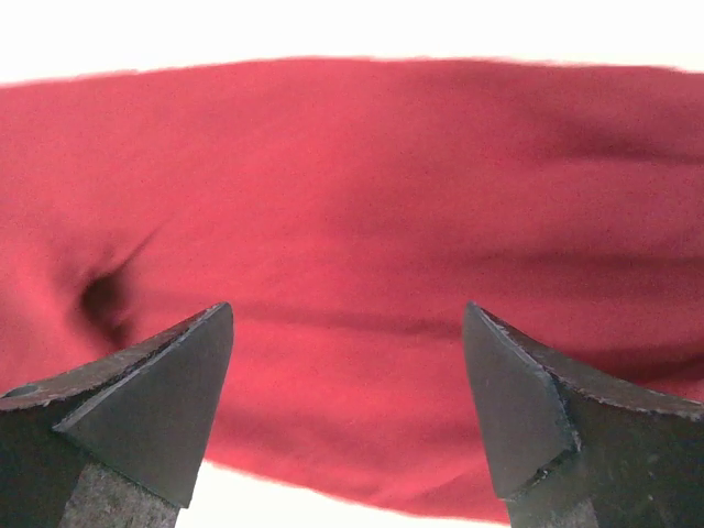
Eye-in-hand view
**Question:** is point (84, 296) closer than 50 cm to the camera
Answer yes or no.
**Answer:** Yes.

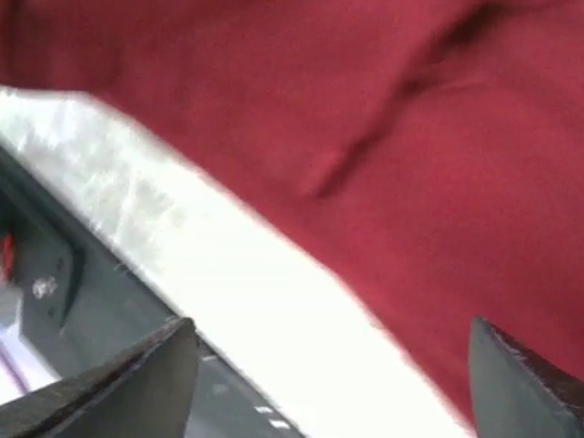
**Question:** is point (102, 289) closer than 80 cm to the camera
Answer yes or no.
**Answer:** Yes.

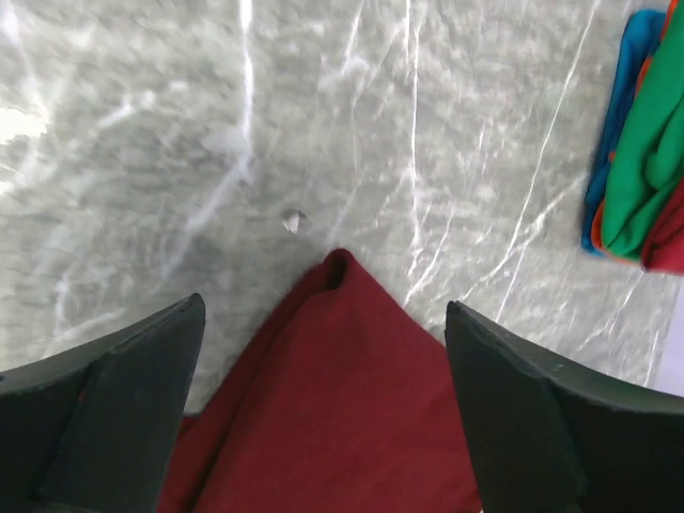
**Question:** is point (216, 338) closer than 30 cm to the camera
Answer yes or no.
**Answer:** Yes.

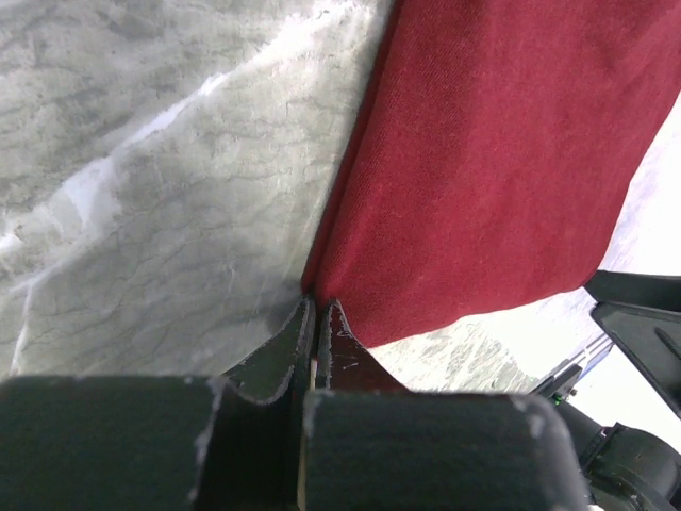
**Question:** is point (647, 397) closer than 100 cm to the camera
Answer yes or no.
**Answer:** Yes.

